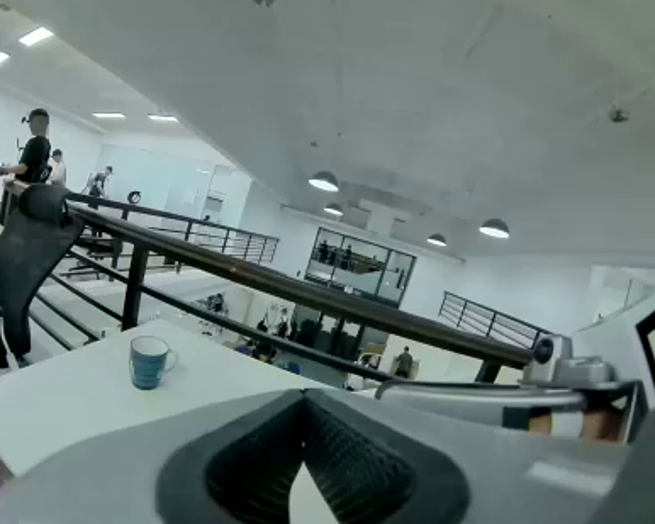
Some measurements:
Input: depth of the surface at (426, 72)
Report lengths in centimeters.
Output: 264.1 centimeters.
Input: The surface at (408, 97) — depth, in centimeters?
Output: 316.4 centimeters.
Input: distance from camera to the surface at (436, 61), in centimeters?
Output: 244.7 centimeters.
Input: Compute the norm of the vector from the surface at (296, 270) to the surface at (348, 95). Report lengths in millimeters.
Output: 4909 millimeters.
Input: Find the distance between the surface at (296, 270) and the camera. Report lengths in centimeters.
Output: 733.0 centimeters.
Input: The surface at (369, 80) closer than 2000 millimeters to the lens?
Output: No.
